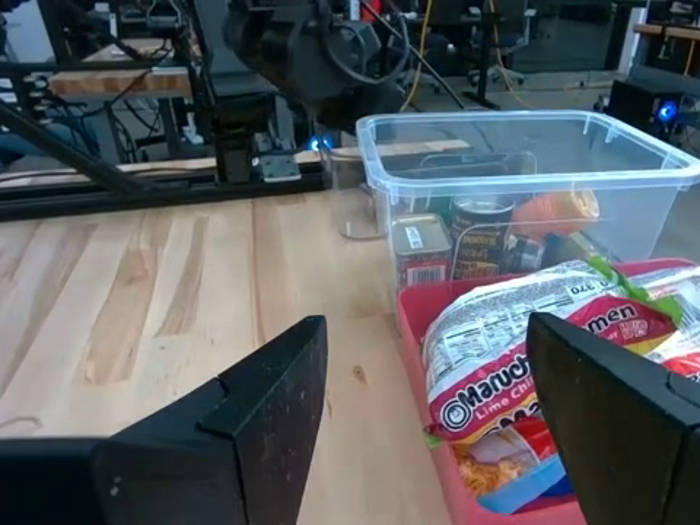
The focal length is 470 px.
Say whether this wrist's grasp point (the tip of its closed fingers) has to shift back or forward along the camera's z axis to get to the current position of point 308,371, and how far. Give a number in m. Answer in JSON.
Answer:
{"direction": "back", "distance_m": 0.019}

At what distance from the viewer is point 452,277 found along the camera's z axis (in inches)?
14.28

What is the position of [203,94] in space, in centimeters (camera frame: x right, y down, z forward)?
(-17.6, -20.5, 59.6)

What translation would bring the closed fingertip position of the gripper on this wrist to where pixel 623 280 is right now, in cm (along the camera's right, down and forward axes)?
(13.1, -0.9, 14.3)

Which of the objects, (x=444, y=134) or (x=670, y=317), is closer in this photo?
(x=670, y=317)

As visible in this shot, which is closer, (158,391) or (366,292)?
(158,391)

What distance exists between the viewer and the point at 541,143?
472 millimetres

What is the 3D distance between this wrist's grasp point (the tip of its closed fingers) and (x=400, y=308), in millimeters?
226

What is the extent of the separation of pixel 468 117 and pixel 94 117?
5.923 ft

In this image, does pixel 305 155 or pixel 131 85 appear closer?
pixel 305 155

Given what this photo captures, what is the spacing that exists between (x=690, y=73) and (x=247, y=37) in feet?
12.21

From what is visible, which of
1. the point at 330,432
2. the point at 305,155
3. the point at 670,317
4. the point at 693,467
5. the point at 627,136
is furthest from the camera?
the point at 305,155

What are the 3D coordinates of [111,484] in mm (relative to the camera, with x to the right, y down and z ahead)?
(-18, 17, 39)

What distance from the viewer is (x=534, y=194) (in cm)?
32.6

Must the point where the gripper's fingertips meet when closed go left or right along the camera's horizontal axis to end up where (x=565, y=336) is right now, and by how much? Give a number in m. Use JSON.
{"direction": "right", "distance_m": 0.023}

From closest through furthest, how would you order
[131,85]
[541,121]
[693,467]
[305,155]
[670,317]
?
1. [693,467]
2. [670,317]
3. [541,121]
4. [305,155]
5. [131,85]

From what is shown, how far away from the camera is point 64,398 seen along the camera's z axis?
1.206ft

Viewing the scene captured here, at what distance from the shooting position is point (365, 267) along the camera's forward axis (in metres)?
0.51

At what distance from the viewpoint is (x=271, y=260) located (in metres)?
0.53

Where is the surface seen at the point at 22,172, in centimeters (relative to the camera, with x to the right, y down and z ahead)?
(-50.6, -14.0, 78.5)

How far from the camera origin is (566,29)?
4.43 metres

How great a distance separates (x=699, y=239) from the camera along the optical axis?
2.15 m

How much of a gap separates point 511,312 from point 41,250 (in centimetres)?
54.0

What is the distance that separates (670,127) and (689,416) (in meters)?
3.54

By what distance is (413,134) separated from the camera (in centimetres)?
46.2

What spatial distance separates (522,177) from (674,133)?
142.36 inches

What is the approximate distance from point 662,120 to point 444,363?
3296 mm
